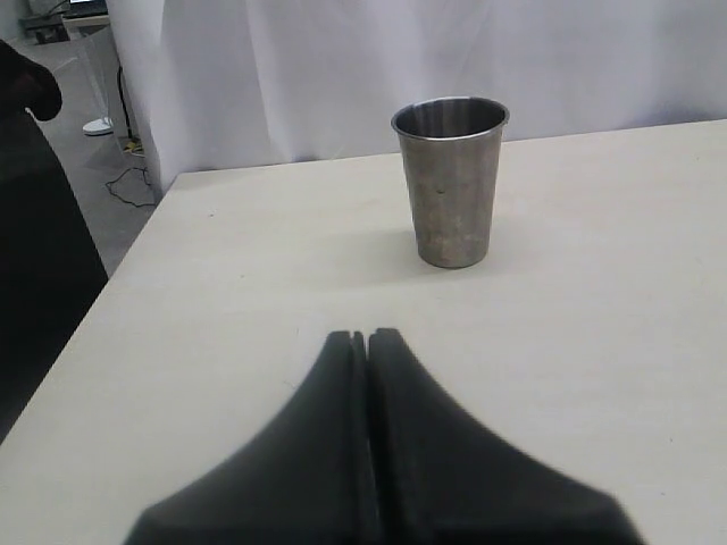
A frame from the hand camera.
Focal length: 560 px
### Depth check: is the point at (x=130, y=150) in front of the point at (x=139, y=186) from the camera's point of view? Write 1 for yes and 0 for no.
0

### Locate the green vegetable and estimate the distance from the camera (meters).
no green vegetable in view

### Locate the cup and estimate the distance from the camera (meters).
(x=451, y=183), 0.42 metres

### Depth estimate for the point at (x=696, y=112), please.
0.68 metres

